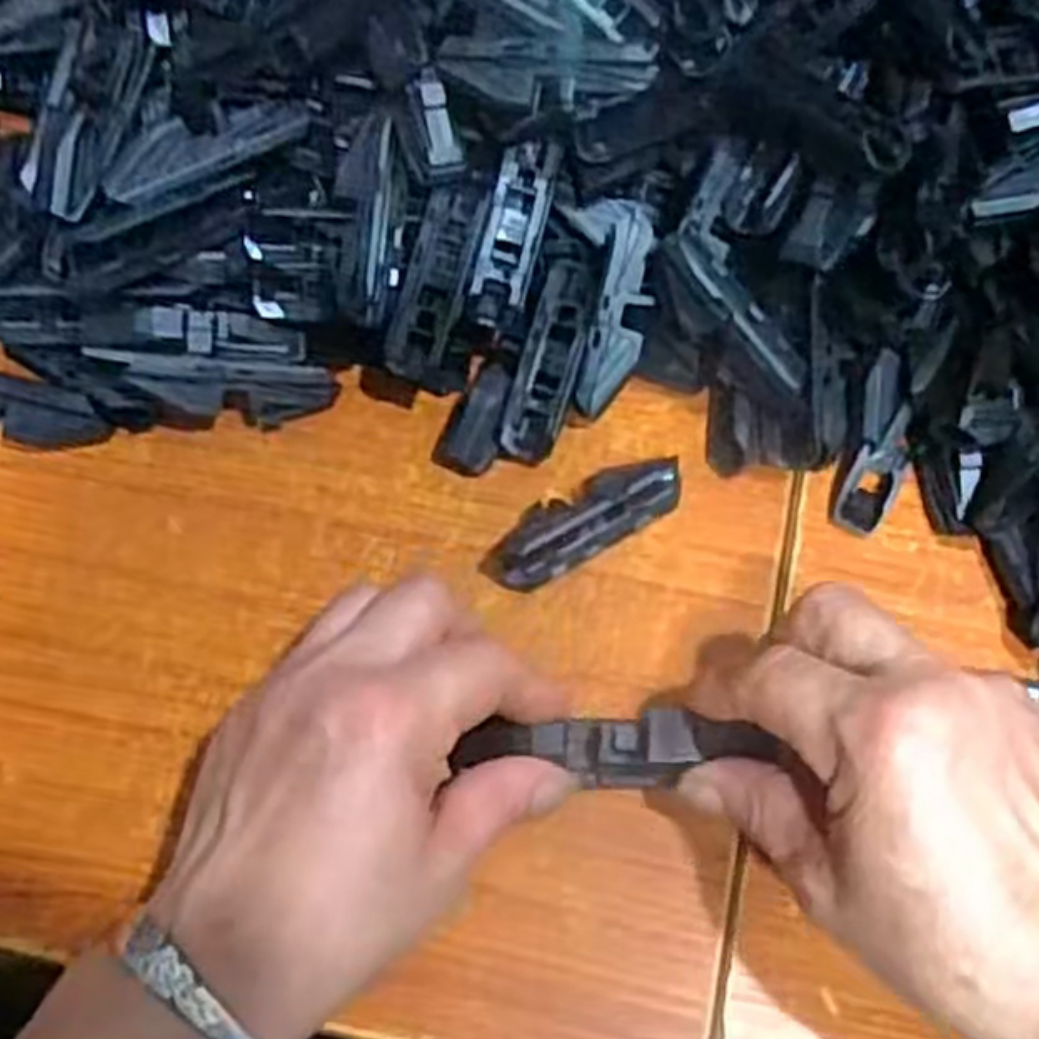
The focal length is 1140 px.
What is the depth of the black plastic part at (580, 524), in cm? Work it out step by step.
Edge pixels: (484, 573), (679, 462)
Physical size ≈ 7.8 cm
Size in the image = sqrt((679 - 484)^2 + (573 - 462)^2) = 224 px
Depth = focal length * physical size / size in the image = 1140 * 7.8 / 224 = 39.7 cm
